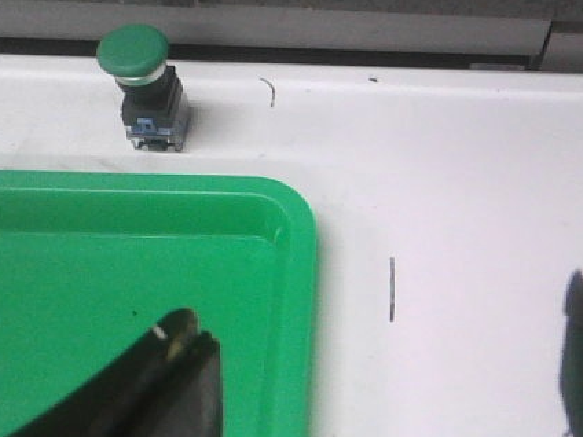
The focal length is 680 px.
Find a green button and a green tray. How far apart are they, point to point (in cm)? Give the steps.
Green button: pixel (134, 50), depth ≈ 36.8 cm
Green tray: pixel (61, 265), depth ≈ 37.0 cm
Offset in the image plane ≈ 12.4 cm
Depth offset = 37.0 − 36.8 = 0.2 cm
Total distance = √(offset in the image plane² + depth offset²) = √(12.4² + 0.2²) = 12.4 cm
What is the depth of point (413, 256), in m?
0.39
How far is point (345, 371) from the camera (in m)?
0.34
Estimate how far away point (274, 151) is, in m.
0.42
